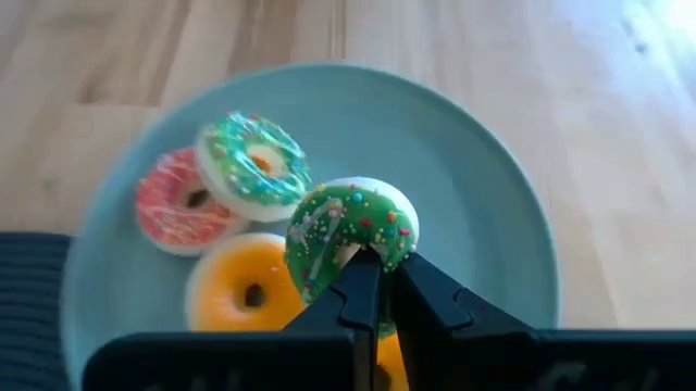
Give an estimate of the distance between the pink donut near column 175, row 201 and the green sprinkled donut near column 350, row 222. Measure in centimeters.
8 centimeters
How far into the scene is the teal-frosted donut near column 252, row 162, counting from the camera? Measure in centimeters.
14 centimeters
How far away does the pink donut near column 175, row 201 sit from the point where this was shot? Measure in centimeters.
14 centimeters
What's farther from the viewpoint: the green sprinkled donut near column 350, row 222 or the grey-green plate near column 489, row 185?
The grey-green plate
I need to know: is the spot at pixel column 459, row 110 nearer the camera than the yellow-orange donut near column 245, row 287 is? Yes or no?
No
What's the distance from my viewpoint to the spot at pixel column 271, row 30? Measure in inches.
9 inches
